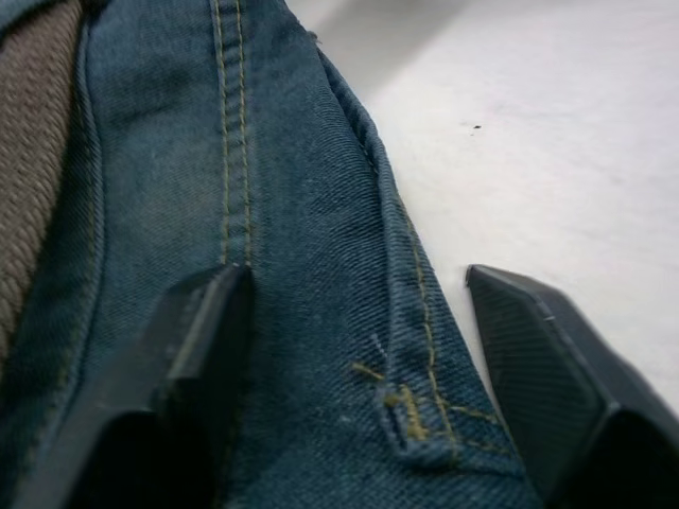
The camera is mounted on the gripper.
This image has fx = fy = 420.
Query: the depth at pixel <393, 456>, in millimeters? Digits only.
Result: 66
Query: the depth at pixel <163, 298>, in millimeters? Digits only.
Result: 70
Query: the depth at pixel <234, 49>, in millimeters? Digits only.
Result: 130
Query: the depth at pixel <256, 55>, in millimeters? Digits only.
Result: 129
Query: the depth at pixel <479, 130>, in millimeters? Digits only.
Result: 122
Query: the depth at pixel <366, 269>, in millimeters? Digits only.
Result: 86
